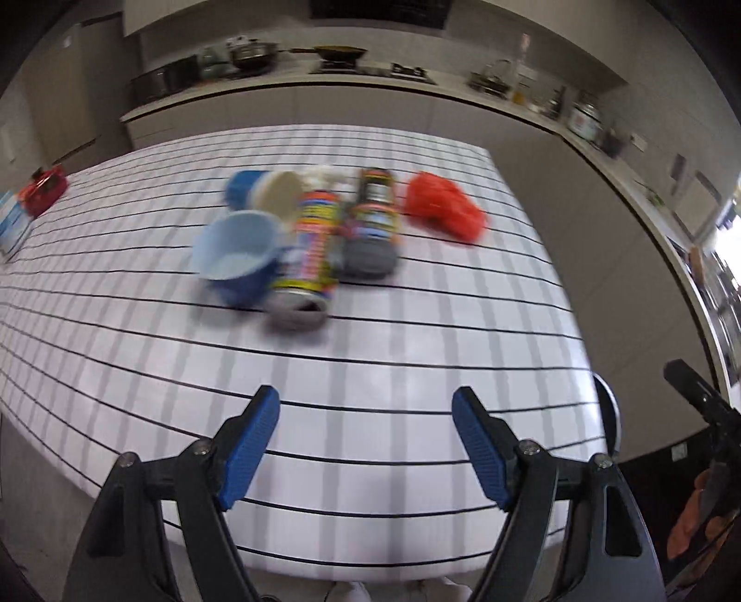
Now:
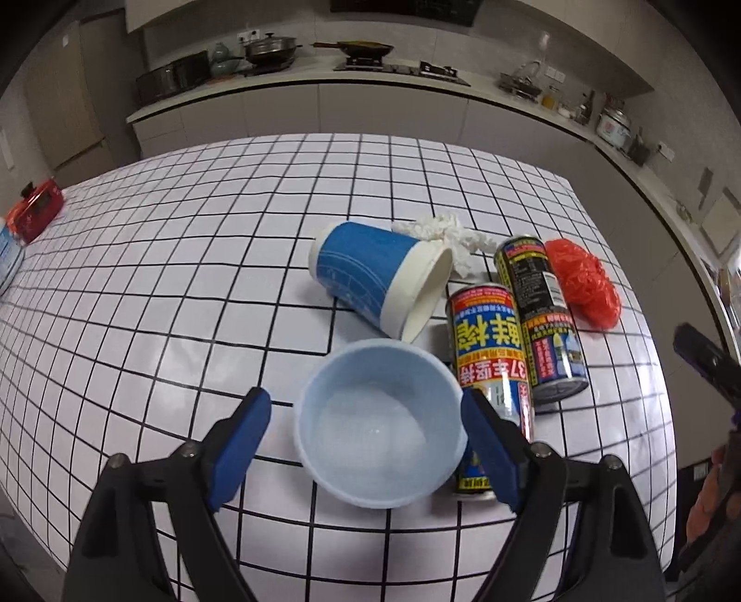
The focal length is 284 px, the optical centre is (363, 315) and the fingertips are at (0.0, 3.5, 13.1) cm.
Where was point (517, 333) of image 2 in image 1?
[332, 213]
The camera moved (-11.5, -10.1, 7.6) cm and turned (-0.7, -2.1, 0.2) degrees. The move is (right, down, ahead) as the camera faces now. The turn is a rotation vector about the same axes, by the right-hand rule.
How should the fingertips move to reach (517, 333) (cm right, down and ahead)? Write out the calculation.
Same point in image 1: (332, 213)
Lens distortion: too large to triangulate
Depth ≈ 15.8 cm
Right of the camera ≈ 9.6 cm
Down from the camera ≈ 1.1 cm
Offset = (right, down, depth) - fingertips = (9.6, 1.1, 15.8) - (0.0, 3.5, 13.1) = (9.6, -2.4, 2.7) cm
Is that point where the fingertips would close? no
